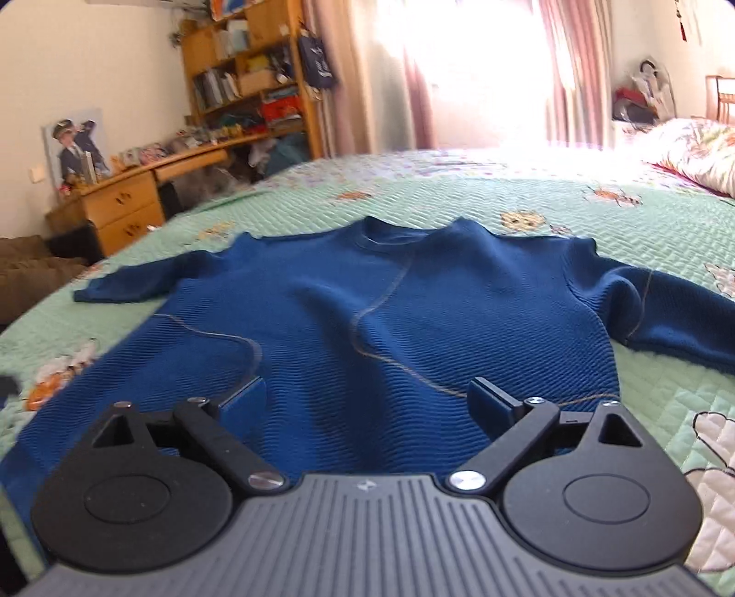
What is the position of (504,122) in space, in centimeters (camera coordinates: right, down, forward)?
(94.3, -121.5, 198.9)

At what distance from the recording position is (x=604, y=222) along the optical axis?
417 mm

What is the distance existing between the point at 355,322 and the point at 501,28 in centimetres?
257.4

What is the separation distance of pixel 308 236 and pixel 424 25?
2.294 meters

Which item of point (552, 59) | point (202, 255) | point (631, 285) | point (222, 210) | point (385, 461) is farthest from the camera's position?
point (552, 59)

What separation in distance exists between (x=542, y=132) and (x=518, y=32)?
77.1 centimetres

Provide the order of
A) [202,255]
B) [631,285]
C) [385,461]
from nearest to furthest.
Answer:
[385,461] → [631,285] → [202,255]

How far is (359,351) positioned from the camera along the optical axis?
8.95 inches

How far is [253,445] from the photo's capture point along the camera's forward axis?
17.0 cm

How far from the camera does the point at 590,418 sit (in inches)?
3.05

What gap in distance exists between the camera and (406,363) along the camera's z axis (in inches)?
8.45

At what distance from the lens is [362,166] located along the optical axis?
3.976ft

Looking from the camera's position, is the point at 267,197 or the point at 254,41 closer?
the point at 267,197

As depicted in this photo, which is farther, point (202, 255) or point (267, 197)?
point (267, 197)

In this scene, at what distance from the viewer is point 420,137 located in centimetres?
211.0

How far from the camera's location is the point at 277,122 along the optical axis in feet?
6.590

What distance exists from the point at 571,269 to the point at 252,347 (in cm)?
29.0

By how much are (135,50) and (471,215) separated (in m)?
2.496

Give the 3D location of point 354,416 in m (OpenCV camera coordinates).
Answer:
(-0.007, 0.066, 0.185)

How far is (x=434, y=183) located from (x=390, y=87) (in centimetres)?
165.6

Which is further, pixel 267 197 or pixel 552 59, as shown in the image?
pixel 552 59

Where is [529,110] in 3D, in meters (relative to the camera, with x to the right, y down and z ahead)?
(1.110, -1.291, 1.883)

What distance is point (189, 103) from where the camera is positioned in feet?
6.677
